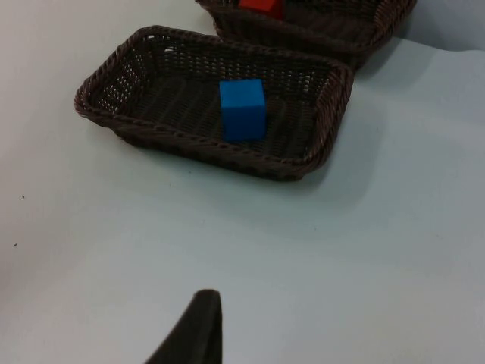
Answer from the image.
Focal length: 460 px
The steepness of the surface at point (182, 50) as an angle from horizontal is 70°.
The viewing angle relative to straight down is 43°.
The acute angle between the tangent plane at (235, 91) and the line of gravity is 89°.
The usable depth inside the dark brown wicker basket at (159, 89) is 5.1 cm.
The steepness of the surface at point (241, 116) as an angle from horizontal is 89°.
